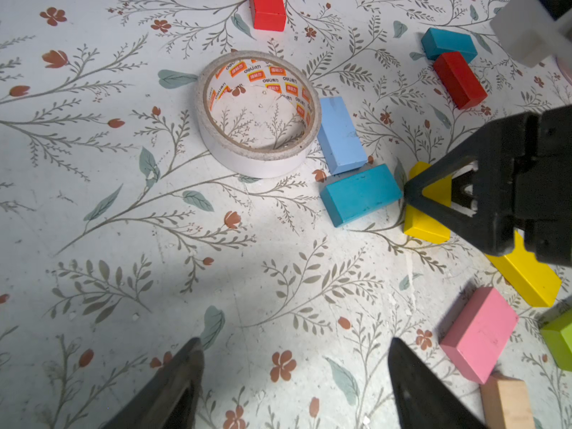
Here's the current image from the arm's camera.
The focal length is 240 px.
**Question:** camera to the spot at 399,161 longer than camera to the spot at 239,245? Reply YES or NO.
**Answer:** YES

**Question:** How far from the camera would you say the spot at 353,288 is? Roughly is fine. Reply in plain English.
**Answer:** 0.17 meters or so.

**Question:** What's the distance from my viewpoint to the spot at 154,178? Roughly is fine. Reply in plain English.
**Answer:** The camera is 0.17 meters from the spot at 154,178.

